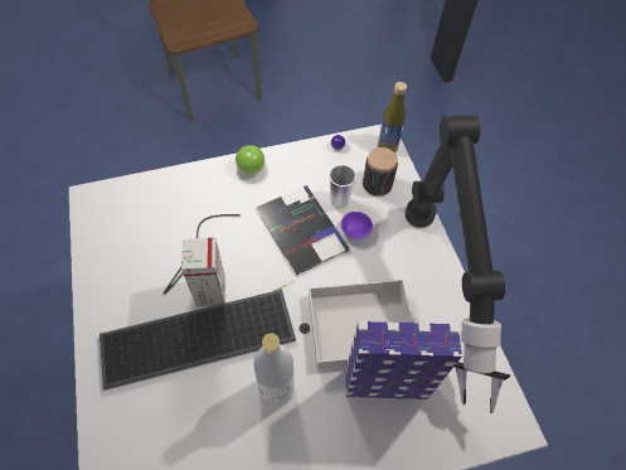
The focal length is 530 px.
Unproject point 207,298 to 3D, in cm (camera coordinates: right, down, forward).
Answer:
(-24.6, 14.6, 122.4)

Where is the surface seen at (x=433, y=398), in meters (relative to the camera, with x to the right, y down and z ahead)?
(0.261, 0.354, 1.167)

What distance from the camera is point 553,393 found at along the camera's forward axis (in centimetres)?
206.6

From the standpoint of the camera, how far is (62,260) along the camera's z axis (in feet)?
7.558

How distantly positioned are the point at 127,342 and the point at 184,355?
13.6 cm

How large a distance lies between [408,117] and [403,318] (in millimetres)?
1754

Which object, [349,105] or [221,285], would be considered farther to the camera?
[349,105]

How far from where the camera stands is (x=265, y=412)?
44.90 inches

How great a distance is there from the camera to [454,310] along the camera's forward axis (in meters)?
1.274

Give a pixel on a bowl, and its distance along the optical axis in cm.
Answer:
(357,224), 138.7 cm

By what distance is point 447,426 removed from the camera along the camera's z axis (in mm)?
1138

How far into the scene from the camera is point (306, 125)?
2.745 m

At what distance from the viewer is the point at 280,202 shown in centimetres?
141.2

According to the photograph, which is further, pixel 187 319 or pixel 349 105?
pixel 349 105

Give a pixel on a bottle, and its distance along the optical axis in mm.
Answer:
[273,372], 971 mm

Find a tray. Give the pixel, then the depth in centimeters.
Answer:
(348, 309), 126.5 centimeters

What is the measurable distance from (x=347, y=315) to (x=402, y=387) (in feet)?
0.751

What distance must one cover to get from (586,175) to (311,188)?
1770 mm

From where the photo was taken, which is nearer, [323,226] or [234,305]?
[234,305]

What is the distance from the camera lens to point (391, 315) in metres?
1.260

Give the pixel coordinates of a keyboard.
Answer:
(193, 338)
